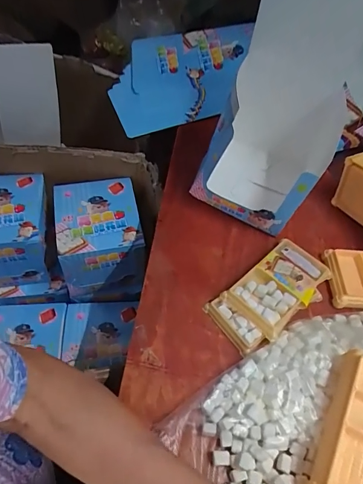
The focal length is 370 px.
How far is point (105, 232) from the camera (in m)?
0.624
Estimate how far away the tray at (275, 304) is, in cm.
45.3
